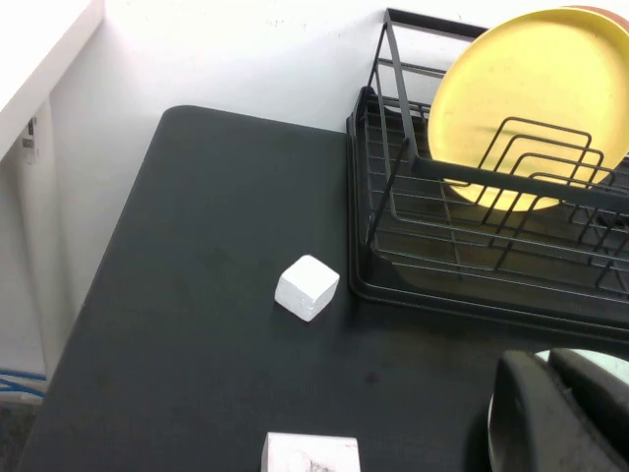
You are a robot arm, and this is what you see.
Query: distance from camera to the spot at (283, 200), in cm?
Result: 57.8 cm.
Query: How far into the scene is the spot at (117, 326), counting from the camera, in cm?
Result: 42.2 cm.
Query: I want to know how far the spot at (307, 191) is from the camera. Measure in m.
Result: 0.597 m.
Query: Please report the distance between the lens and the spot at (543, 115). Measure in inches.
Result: 21.8 in.
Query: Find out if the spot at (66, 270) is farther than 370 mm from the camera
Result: Yes.
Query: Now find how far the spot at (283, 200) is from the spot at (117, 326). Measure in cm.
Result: 21.6 cm.
